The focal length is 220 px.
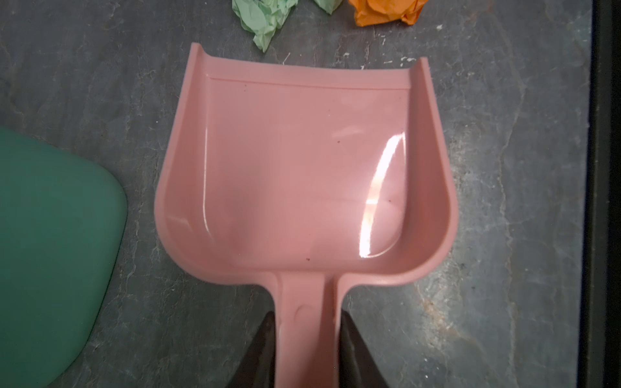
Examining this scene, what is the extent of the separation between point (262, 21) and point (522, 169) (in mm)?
255

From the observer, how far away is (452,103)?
0.590 feet

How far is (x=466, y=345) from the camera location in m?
0.15

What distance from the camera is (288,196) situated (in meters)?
0.13

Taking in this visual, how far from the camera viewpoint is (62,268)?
156 millimetres

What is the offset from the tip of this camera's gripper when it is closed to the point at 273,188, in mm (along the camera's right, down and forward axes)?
(-19, -56, 35)

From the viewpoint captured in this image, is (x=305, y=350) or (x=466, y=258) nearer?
(x=305, y=350)

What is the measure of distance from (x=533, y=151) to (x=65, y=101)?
456 mm

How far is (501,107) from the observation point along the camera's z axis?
17.3cm

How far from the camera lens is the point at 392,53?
0.645ft

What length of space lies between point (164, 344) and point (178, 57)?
0.851 ft

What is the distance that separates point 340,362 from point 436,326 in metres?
0.12

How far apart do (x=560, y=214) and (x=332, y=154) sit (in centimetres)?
17.0

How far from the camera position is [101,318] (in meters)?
0.19

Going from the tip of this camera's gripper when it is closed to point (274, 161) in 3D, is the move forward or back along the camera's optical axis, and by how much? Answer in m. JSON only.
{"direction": "forward", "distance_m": 0.037}

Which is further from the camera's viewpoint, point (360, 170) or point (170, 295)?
point (170, 295)

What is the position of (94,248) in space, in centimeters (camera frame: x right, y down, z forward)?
(-17.3, 3.9, 17.6)

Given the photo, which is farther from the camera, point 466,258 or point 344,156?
point 466,258

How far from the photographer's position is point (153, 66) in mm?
235

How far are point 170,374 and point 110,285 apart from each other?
0.302ft

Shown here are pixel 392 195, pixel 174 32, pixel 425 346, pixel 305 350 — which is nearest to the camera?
pixel 305 350

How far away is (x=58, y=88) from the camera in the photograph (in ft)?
0.82

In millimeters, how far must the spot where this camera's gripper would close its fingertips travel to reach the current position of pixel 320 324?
22

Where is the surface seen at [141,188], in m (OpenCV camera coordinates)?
(-0.160, -0.007, 0.208)

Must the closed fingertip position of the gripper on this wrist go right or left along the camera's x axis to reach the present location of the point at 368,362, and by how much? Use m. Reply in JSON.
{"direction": "right", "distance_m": 0.018}

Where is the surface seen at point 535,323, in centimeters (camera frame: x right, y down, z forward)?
(15.2, 7.8, 14.4)

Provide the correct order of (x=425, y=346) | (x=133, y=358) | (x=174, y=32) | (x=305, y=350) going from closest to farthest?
1. (x=305, y=350)
2. (x=425, y=346)
3. (x=133, y=358)
4. (x=174, y=32)
